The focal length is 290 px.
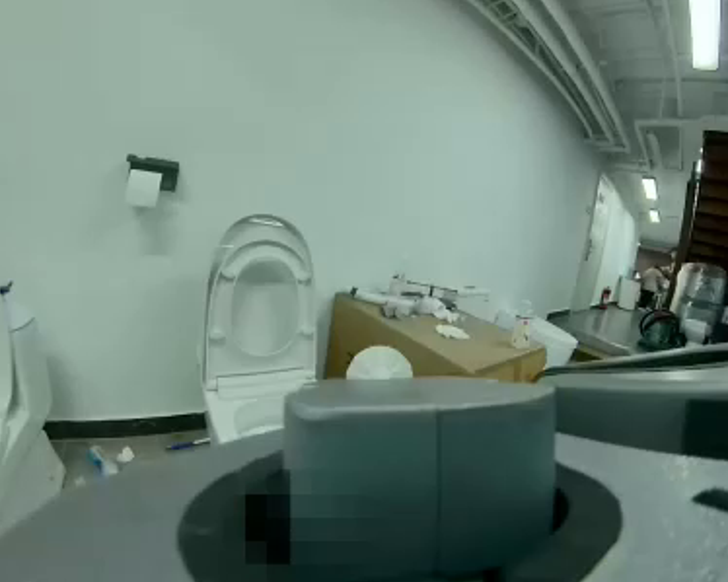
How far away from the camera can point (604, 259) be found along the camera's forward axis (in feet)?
12.152

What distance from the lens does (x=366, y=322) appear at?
3.921 ft

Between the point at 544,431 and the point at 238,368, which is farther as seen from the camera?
the point at 238,368

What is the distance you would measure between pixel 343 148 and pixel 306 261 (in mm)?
603

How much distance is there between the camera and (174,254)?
1.015 metres

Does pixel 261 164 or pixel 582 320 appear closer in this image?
pixel 261 164

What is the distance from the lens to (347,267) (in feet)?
4.686

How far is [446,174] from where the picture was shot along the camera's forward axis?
1.617 m

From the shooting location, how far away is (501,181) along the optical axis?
1.920 metres

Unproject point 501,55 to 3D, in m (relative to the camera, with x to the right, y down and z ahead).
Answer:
(0.972, -1.724, 1.632)

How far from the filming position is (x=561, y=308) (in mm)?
3179

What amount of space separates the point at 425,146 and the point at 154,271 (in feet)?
4.673

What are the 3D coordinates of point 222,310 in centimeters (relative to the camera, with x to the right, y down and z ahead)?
(-43.5, 6.2, 87.1)

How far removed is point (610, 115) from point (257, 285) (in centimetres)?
340.5

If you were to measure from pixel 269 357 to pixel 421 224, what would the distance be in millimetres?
1080

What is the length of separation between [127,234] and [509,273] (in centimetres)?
245.4

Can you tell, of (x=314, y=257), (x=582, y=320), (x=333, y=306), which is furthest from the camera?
(x=582, y=320)

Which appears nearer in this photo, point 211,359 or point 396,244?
point 211,359

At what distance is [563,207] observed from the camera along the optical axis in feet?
8.586

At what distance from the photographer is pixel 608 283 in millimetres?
4089

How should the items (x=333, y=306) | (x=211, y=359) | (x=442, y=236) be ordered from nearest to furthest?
1. (x=211, y=359)
2. (x=333, y=306)
3. (x=442, y=236)

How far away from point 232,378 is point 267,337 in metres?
0.180

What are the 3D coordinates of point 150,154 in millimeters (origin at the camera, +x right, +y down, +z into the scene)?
(-770, -472, 877)
